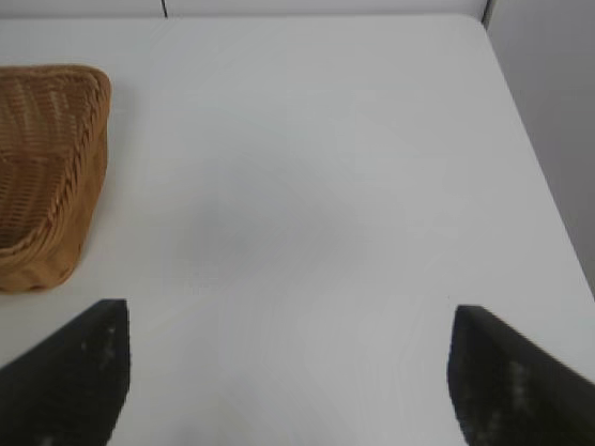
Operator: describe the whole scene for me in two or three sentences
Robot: a mostly empty white surface fills the view, with a brown woven basket partly cut off at the left edge. two dark, blurry gripper fingers poke in from the bottom left and bottom right. nothing is held between them.
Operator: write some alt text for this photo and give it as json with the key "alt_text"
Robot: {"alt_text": "a gripper's view of a bare white surface with a brown woven basket at the left edge"}
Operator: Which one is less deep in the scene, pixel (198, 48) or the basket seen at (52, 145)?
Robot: the basket seen at (52, 145)
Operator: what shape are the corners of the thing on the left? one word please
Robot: rounded
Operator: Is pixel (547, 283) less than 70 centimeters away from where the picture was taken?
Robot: yes
